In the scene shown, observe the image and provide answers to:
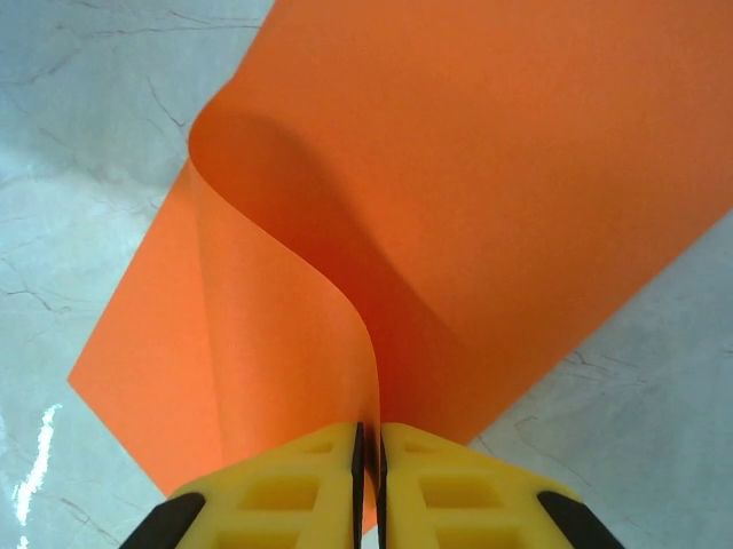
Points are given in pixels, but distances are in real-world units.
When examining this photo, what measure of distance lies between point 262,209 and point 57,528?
5.51 inches

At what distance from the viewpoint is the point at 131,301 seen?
12.7 cm

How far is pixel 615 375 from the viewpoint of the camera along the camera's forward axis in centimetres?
8.5

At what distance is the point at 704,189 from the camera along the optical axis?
0.248 feet

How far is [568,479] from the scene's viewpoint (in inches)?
3.55

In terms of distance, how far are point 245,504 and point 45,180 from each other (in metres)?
0.121

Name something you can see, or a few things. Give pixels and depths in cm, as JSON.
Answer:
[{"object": "sheet", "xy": [480, 172], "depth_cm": 8.7}]

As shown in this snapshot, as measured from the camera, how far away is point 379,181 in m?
0.094

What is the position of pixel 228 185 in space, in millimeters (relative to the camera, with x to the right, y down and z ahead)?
(-32, -22, 109)

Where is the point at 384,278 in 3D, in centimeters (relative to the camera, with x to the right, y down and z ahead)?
(0.5, 0.0, 9.7)

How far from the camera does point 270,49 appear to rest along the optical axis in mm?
101

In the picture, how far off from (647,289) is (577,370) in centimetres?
2.0

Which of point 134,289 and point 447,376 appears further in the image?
point 134,289

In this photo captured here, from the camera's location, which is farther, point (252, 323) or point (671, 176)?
point (252, 323)

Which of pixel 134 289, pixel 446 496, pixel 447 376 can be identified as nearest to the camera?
pixel 446 496

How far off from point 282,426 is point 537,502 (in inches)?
2.66

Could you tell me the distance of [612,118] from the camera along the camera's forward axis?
7.9 cm

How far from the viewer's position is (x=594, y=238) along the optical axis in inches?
3.23
